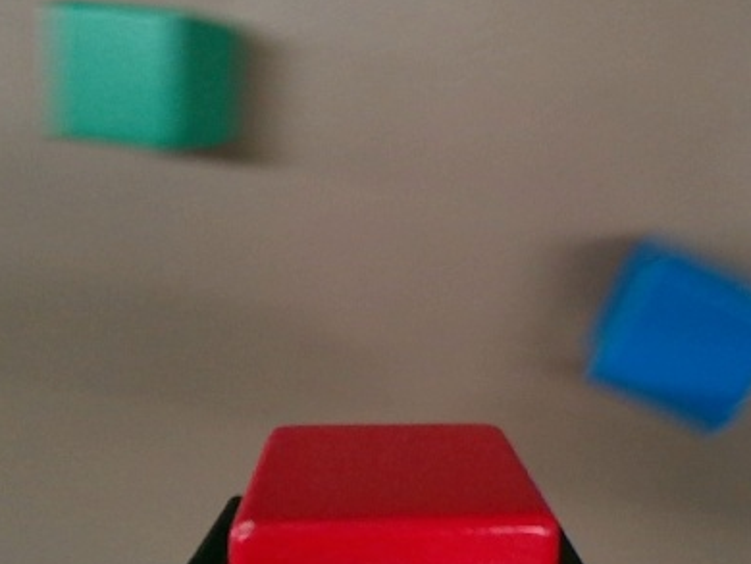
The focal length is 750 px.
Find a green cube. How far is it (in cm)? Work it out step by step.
Location: (141, 74)
Endpoints: (47, 68), (239, 85)
Span in pixels = sqrt((239 - 47)**2 + (85 - 68)**2) = 193 px
True span ~ 7.1 cm
Distance from the camera = focal length * true span / span in pixels = 750 * 7.1 / 193 = 27.6 cm
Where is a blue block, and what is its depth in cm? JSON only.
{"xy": [688, 333], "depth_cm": 25.1}
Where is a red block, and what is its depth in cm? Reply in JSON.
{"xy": [393, 549], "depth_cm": 12.4}
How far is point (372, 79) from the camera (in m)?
0.301
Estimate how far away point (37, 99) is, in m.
0.328
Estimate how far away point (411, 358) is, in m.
0.324
